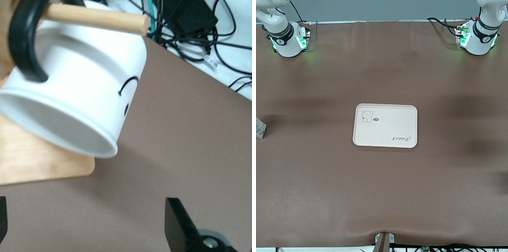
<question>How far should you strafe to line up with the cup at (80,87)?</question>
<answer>left: 0.3 centimeters</answer>
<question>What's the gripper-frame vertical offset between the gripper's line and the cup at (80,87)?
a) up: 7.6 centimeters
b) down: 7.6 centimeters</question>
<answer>a</answer>
